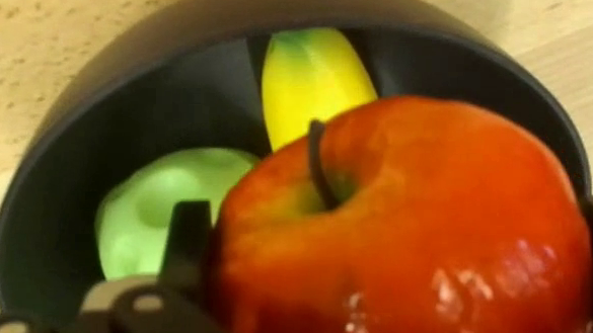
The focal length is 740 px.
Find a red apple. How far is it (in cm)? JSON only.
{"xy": [437, 250], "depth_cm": 12.5}
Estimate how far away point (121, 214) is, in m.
0.23
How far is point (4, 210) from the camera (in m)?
0.17
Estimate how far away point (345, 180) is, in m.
0.15
